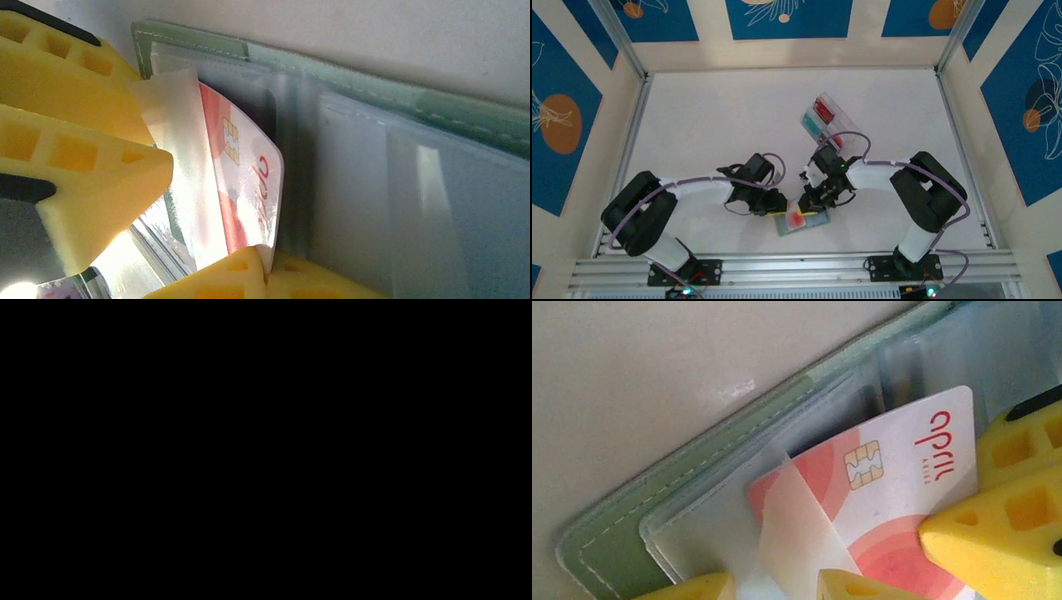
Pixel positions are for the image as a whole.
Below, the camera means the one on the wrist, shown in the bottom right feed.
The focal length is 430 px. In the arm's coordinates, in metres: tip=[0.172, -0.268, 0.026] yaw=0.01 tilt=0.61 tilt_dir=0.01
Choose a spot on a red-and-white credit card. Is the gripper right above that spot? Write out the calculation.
Red-and-white credit card: pixel (894, 498)
Going straight down, the gripper lands at: (758, 575)
Error right in the picture ≈ 0.036 m
Error up in the picture ≈ 0.011 m
Picture right, in the arm's axes = (cos(yaw), sin(yaw)) = (cos(0.01), sin(0.01)) = (1.000, 0.010)
Picture up, in the arm's axes = (-sin(yaw), cos(yaw)) = (-0.010, 1.000)
Move = error right × picture right + error up × picture up = 0.036 × (1.000, 0.010) + 0.011 × (-0.010, 1.000) = (0.036, 0.011) m
New position = tip + move = (0.172, -0.268) + (0.036, 0.011) = (0.208, -0.257) m
Distance to move = √(0.036² + 0.011²) = 0.038 m
Lined up (within 0.02 m)? 0.038 ≥ 0.02, so no
